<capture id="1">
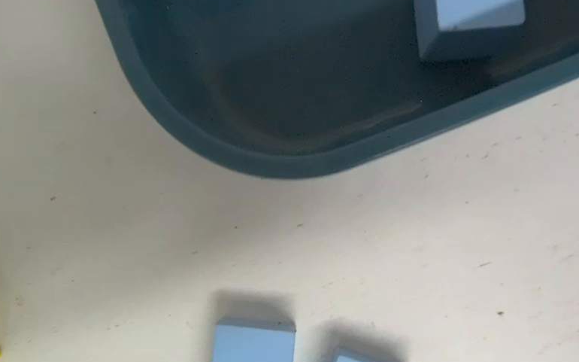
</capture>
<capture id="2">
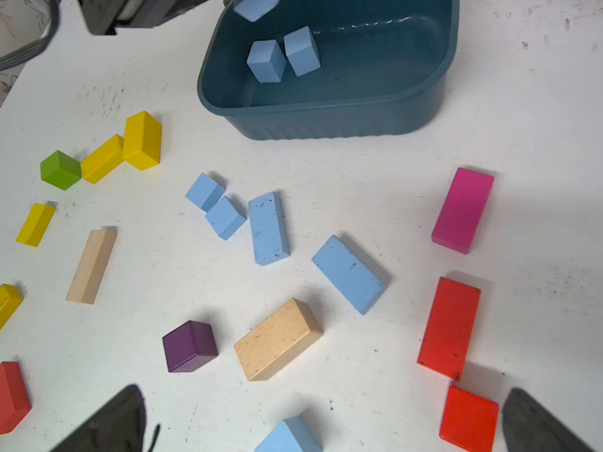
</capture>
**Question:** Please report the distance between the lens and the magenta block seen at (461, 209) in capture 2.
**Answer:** Around 10 inches

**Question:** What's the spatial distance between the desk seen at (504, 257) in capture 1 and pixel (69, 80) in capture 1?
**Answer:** Around 7 inches

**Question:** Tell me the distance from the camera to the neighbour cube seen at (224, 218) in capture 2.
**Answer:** Around 13 inches

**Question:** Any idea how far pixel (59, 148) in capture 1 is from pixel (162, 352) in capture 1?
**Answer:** Around 3 inches

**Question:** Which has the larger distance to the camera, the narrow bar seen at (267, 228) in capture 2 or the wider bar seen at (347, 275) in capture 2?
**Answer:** The narrow bar

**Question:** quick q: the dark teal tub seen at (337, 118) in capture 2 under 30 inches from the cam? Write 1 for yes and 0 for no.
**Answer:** 1

